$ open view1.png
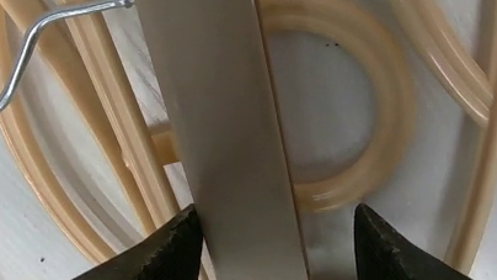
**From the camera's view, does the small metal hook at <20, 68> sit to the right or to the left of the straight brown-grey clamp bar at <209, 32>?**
left

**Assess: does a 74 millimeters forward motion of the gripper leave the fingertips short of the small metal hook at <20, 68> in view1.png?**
no

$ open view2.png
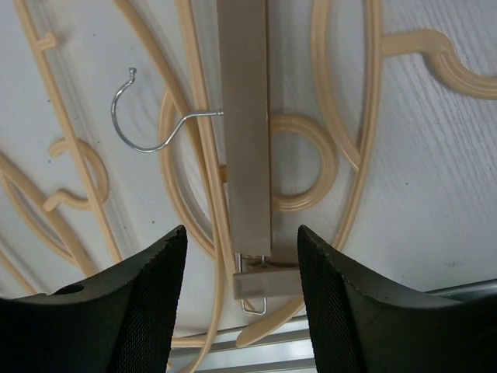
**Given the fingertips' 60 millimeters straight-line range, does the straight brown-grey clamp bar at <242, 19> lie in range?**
no

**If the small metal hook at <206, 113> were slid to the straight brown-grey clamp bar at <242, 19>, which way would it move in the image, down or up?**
up

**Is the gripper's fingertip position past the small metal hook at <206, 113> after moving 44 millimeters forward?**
no

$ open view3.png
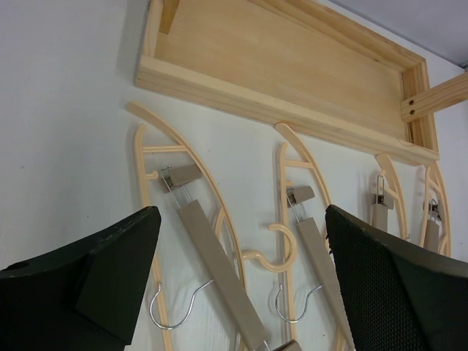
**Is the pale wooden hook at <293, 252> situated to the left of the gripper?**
no

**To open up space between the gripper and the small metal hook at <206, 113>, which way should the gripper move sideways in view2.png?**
right

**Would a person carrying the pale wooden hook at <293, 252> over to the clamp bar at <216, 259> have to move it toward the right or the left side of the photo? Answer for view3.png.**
left

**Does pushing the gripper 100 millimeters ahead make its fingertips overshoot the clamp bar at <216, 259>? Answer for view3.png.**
yes

